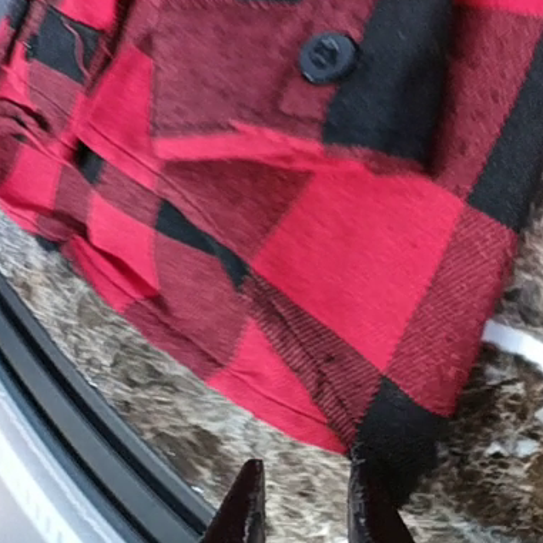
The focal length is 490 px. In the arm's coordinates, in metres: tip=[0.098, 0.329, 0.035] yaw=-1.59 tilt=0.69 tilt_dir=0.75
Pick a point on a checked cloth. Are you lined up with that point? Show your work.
Checked cloth: at (307, 237)
Spot straight below the gripper: (334, 456)
Gap right in the image ≈ -0.007 m
Gap up in the image ≈ 0.051 m
Image right, in the arm's axes = (cos(yaw), sin(yaw)) = (cos(-1.59), sin(-1.59)) = (-0.019, -1.000)
Image up, in the arm's axes = (-sin(yaw), cos(yaw)) = (1.000, -0.019)
Move = gap right × image right + gap up × image up = -0.007 × (-0.019, -1.000) + 0.051 × (1.000, -0.019) = (0.051, 0.006) m
Target = tip + move = (0.098, 0.329) + (0.051, 0.006) = (0.149, 0.335) m
Distance to move = √(0.051² + 0.006²) = 0.051 m
Lined up (within 0.02 m)? 0.051 ≥ 0.02, so no
